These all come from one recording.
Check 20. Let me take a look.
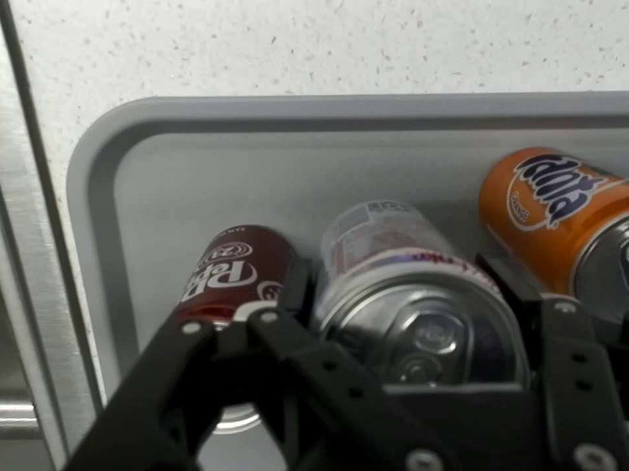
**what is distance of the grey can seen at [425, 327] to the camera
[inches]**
The depth is 4.7 inches.

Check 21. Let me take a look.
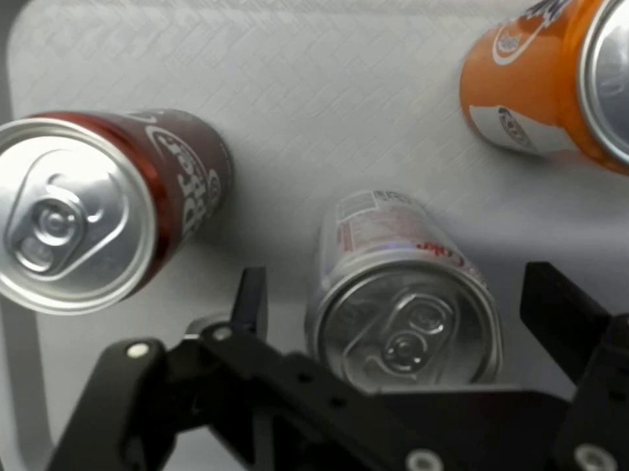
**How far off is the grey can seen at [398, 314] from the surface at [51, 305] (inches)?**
About 3.8 inches, straight-line.

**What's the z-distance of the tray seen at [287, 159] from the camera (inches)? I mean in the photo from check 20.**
I'd estimate 10.4 inches.

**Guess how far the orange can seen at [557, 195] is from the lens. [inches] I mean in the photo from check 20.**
Estimated at 7.9 inches.

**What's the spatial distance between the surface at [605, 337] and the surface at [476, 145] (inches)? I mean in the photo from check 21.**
~5.0 inches

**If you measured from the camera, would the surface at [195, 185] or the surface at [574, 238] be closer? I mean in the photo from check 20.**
The surface at [574, 238] is in front.

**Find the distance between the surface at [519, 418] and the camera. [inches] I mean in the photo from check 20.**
3.6 inches.

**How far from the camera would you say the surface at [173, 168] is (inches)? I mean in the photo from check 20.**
It's about 10.5 inches away.

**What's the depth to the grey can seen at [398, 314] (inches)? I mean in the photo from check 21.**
Roughly 5.3 inches from the viewpoint.

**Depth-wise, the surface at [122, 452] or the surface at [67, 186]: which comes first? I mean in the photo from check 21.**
That's the surface at [122, 452].

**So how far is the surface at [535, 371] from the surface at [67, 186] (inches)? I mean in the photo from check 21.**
Estimated: 9.2 inches.

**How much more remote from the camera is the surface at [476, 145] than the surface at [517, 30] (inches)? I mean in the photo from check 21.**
2.4 inches, approximately.

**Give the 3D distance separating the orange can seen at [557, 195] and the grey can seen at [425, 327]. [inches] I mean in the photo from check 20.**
roughly 4.5 inches

